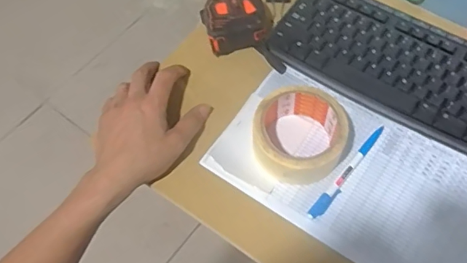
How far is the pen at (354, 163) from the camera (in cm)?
51.8
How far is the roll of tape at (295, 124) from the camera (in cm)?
51.6
